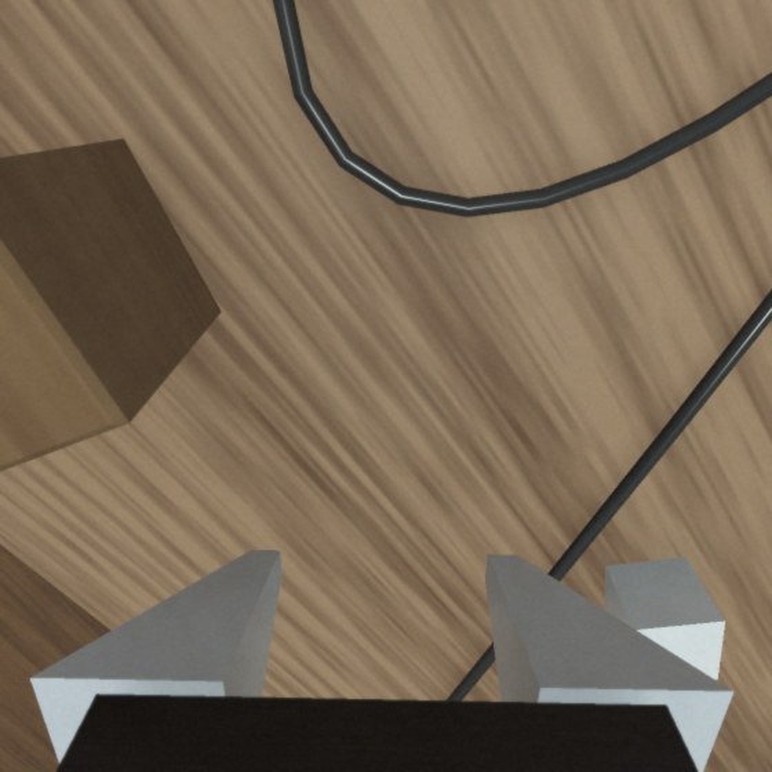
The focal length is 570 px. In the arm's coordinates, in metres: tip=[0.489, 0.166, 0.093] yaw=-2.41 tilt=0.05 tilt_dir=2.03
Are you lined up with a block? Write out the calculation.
Block: at (667, 608)
Where the gripper would land: (386, 498)
Error right in the image ≈ 0.075 m
Error up in the image ≈ -0.019 m
Image right, in the arm's axes = (cos(yaw), sin(yaw)) = (cos(-2.41), sin(-2.41)) = (-0.744, -0.668)
Image up, in the arm's axes = (-sin(yaw), cos(yaw)) = (0.668, -0.744)
Move = error right × image right + error up × image up = 0.075 × (-0.744, -0.668) + (-0.019) × (0.668, -0.744) = (-0.068, -0.036) m
Target = tip + move = (0.489, 0.166) + (-0.068, -0.036) = (0.421, 0.130) m
Length of the move = √((-0.068)² + (-0.036)²) = 0.077 m
Lined up (within 0.02 m)? 0.077 ≥ 0.02, so no
